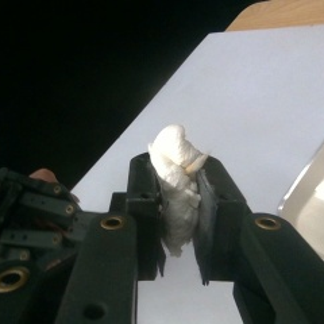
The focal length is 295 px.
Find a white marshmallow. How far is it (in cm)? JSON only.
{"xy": [176, 196], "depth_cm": 9.0}
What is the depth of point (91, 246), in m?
0.06
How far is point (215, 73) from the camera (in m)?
0.45
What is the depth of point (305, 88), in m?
0.31
